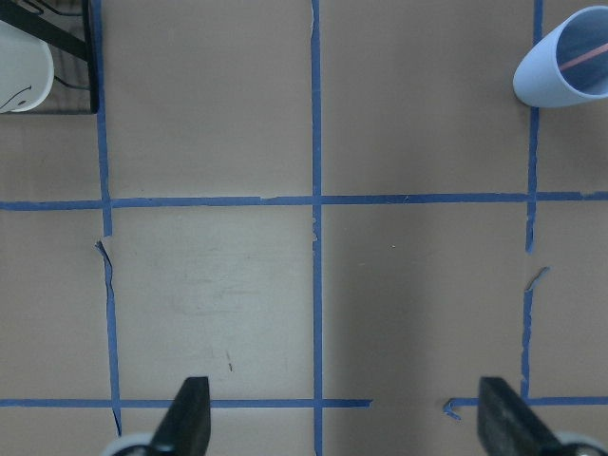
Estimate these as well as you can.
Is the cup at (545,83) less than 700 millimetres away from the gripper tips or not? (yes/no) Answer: yes
